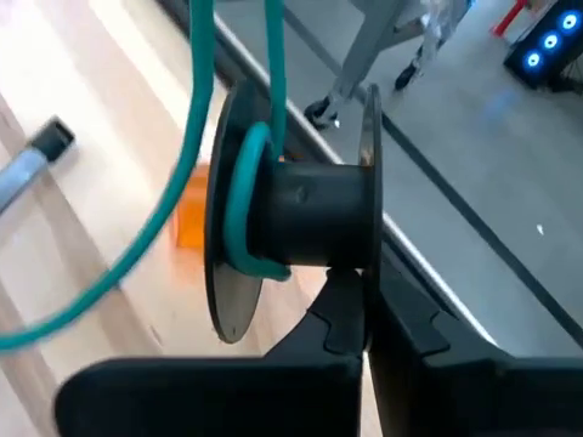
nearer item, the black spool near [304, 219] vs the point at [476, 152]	The black spool near [304, 219].
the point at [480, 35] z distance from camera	2.344 metres.
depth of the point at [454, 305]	0.258 metres.
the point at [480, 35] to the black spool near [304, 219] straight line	2.773 metres.
